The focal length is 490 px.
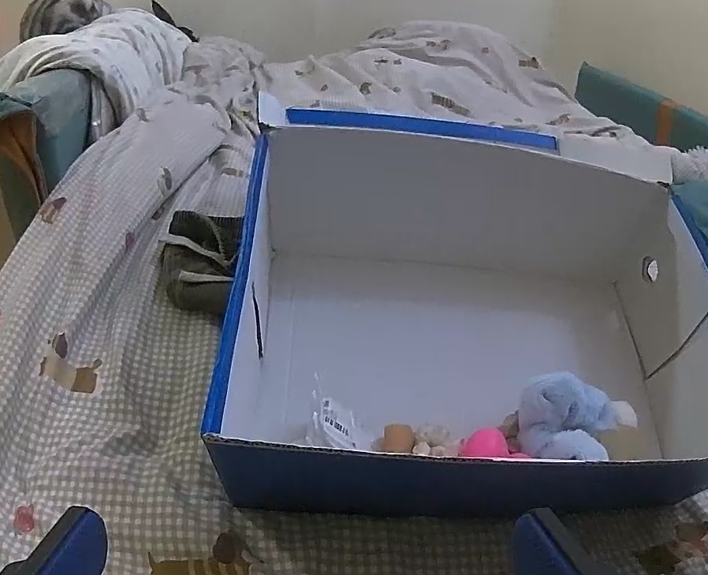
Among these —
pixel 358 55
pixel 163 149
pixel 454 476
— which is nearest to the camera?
pixel 454 476

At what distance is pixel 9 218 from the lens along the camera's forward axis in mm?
494

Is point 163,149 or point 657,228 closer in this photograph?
point 657,228

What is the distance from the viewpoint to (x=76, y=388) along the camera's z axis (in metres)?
0.321

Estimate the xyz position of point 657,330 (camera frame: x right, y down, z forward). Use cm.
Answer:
(26.1, 2.5, 35.7)

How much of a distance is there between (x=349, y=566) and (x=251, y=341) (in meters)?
0.142

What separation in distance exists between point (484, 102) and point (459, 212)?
96.3 centimetres

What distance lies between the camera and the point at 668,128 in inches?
44.97

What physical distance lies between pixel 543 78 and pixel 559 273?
1141mm

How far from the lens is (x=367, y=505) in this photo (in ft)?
0.812

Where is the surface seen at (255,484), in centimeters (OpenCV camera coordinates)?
(-4.9, 9.7, 22.3)

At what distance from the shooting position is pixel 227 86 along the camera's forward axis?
1082 mm

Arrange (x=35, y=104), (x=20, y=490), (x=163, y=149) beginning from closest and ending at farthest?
(x=20, y=490), (x=35, y=104), (x=163, y=149)

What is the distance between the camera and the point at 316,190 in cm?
36.3

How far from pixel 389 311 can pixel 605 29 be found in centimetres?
167.0

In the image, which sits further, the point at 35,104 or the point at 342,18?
the point at 342,18

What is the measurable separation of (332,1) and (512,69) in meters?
0.649

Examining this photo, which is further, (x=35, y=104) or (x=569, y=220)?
(x=35, y=104)

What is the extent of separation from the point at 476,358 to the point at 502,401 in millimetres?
40

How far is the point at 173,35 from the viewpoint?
3.740 ft

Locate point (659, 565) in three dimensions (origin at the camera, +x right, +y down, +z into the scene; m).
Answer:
(0.209, 0.169, 0.235)

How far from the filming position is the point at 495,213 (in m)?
0.378

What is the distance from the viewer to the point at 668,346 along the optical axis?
34.0 cm
